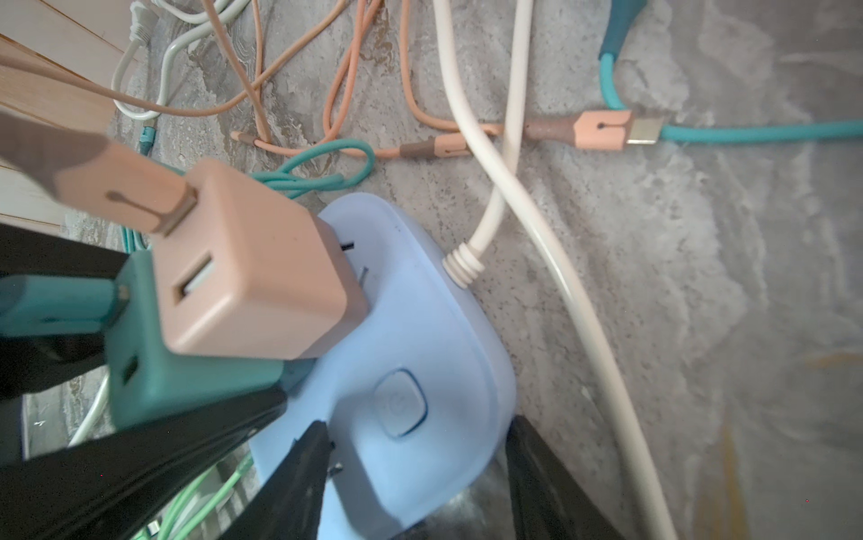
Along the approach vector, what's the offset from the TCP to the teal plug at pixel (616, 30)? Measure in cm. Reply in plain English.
Along where the gripper points, the separation between its tips and the teal plug at pixel (616, 30) is 5.1 centimeters.

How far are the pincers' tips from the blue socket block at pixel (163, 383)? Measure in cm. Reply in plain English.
The gap from the gripper tips to the blue socket block at pixel (163, 383) is around 6.5 centimeters.

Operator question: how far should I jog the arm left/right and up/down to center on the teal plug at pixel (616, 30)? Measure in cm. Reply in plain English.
Aligning the claw with the teal plug at pixel (616, 30) in the gripper's own frame takes 6.5 centimeters right and 10.6 centimeters up.

